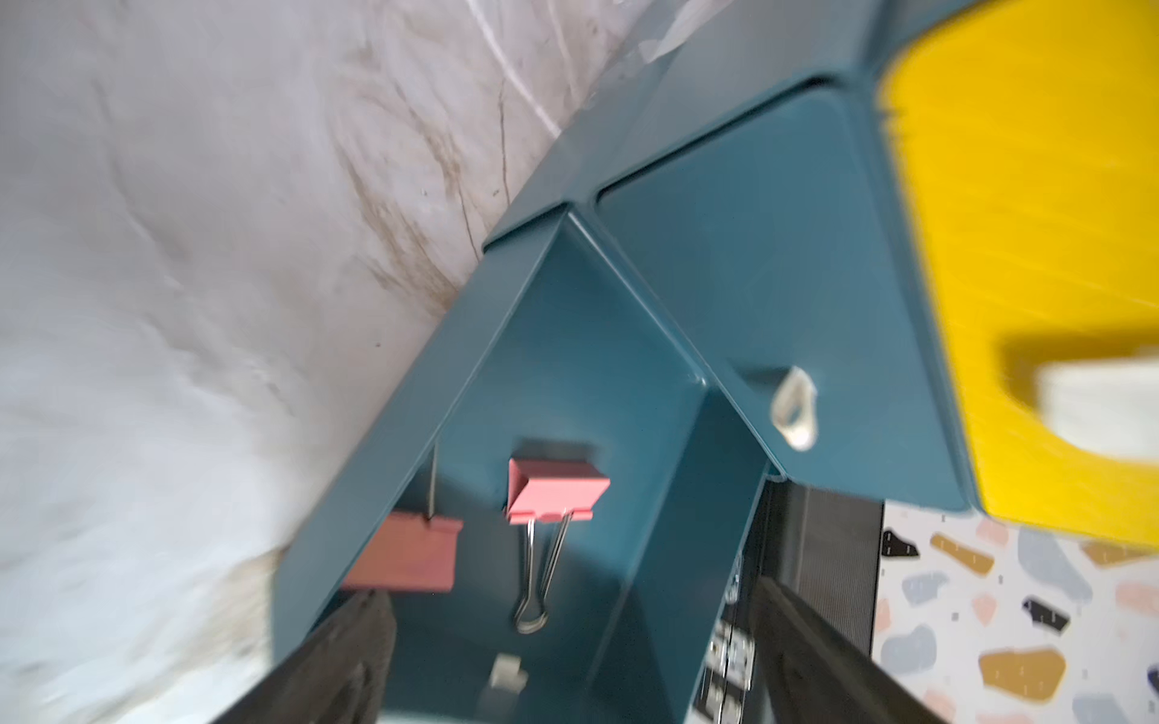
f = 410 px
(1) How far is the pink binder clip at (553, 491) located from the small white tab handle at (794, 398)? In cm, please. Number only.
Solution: 10.9
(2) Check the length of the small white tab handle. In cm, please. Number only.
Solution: 2.6
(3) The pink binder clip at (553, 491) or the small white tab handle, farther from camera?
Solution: pink binder clip
